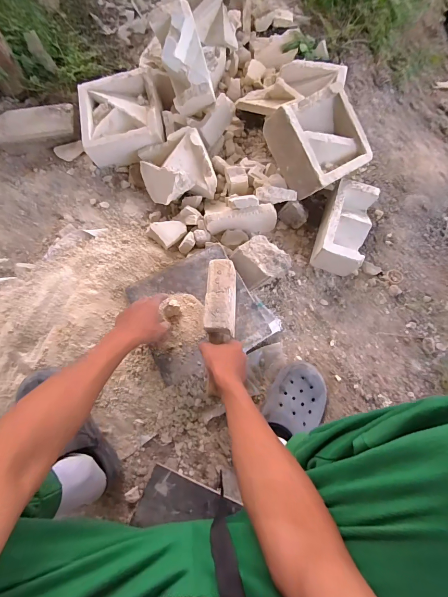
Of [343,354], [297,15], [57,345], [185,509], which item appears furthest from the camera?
[297,15]

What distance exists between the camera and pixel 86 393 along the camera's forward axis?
37.7 centimetres

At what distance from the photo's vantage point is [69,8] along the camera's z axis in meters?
1.015

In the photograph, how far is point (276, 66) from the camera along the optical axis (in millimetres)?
912

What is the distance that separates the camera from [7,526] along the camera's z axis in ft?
0.837

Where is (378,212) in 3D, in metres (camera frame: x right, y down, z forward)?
(0.404, -0.226, 0.802)

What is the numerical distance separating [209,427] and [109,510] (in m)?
0.259

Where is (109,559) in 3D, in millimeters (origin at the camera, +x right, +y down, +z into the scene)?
(-123, 280, 329)

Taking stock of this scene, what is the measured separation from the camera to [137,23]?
1030 millimetres

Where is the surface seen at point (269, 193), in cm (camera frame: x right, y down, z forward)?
(10.7, -25.0, 73.0)

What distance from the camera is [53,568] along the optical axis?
298mm

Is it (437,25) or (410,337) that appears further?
(437,25)

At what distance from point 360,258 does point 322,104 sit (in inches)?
14.66

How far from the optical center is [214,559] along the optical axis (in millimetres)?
347

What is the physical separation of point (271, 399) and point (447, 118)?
1.136 metres

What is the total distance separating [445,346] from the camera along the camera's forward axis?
0.699 meters

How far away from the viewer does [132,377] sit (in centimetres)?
64.7

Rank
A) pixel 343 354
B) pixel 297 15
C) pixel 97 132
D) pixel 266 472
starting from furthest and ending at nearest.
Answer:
pixel 297 15, pixel 97 132, pixel 343 354, pixel 266 472

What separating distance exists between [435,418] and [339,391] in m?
0.406

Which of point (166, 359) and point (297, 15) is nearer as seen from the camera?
point (166, 359)

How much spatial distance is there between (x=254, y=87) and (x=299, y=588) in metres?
1.083

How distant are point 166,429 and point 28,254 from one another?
1.846 feet

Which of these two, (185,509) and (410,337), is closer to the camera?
(185,509)
